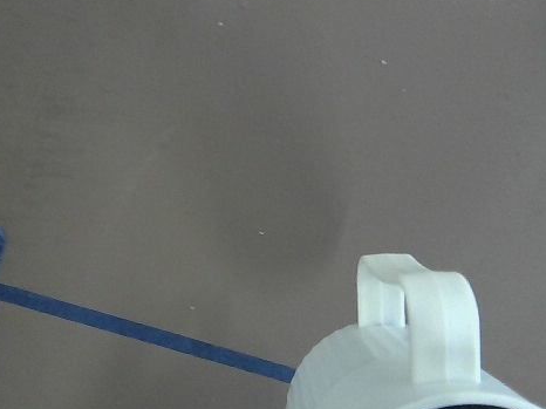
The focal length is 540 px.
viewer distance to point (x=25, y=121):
32cm
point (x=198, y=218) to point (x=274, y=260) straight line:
5cm
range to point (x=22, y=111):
32cm
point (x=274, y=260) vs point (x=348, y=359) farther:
Point (x=274, y=260)
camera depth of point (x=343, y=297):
33cm
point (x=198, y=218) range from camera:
32cm
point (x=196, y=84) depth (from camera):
32cm
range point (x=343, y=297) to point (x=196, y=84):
15cm
